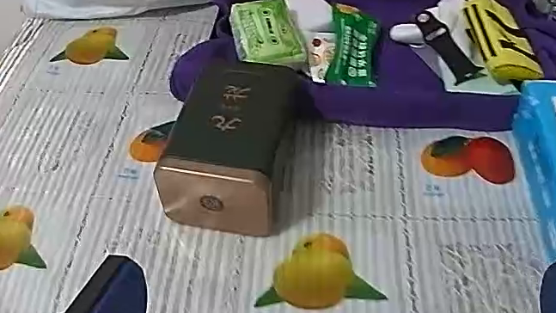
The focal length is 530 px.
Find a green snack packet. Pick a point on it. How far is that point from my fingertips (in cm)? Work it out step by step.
Where the fingertips would meet: pixel (343, 256), depth ~ 13.1 cm
Green snack packet: pixel (264, 30), depth ~ 47.6 cm
Ahead = object depth - fingertip depth = 47.6 - 13.1 = 34.5 cm
Right of the fingertips ~ -7.3 cm
Down from the fingertips ~ -11.5 cm
Distance = sqrt(ahead**2 + right**2 + down**2) = sqrt(34.5**2 + (-7.3)**2 + (-11.5)**2) = 37.1 cm
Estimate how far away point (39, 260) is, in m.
0.34
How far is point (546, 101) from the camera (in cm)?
41.9
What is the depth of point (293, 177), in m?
0.42
